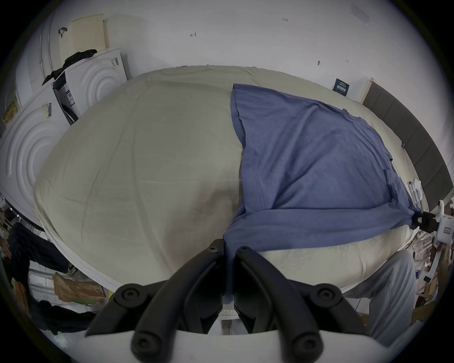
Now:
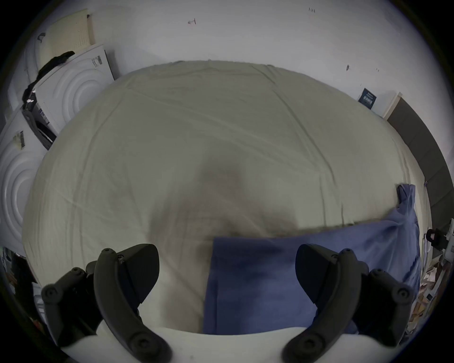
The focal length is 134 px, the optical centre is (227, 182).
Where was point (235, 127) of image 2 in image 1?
[229, 90]
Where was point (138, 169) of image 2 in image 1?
[183, 101]
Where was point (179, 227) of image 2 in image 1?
[207, 111]
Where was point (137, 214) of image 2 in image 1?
[185, 110]
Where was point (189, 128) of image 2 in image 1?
[206, 91]
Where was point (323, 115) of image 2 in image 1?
[284, 89]
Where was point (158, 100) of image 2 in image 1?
[183, 83]
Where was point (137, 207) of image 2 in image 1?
[185, 109]
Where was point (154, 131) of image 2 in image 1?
[187, 92]
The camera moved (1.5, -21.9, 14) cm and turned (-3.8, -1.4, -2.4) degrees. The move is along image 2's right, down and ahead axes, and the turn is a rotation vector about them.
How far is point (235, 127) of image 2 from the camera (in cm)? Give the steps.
Match in image 1: (229, 90)
Lens distortion: too large to triangulate
Estimated depth ≈ 18.9 cm
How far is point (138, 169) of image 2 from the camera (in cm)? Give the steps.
Match in image 1: (183, 101)
Lens distortion: too large to triangulate
Estimated depth ≈ 14.8 cm
